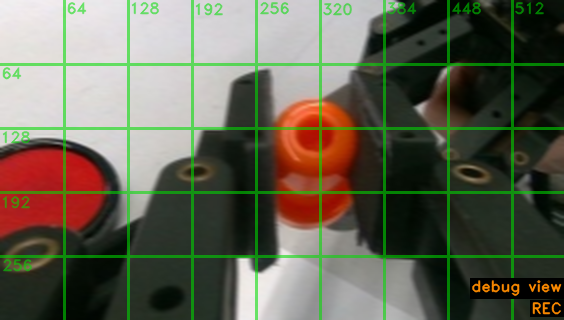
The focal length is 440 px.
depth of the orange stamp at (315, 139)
10.2 cm.

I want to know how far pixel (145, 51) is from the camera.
30.5 cm.

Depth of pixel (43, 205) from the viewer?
19.3 cm.

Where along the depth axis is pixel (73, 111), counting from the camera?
25.0 cm.

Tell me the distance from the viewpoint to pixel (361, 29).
41.0 cm.

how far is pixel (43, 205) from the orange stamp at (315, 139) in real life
14.8 cm.

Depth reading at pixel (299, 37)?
37.1 cm.

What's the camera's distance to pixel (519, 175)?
14.6 cm.

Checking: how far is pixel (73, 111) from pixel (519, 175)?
22.8 cm.

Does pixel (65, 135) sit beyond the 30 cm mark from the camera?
Nope.

